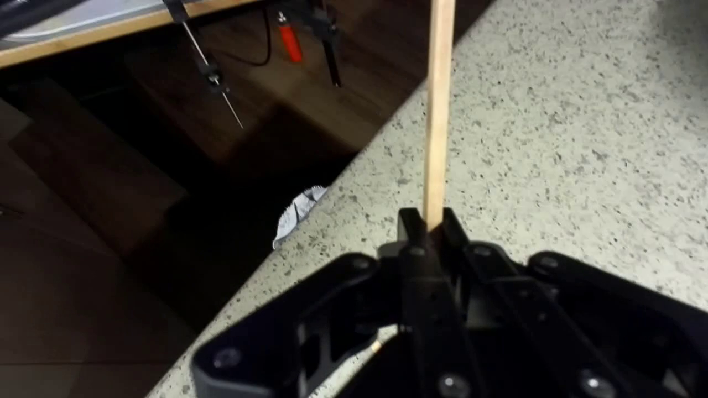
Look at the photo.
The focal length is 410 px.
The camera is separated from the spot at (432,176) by 15.1 cm.
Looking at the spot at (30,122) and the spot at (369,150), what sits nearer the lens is the spot at (369,150).
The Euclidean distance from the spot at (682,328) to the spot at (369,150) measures 26.8 cm.
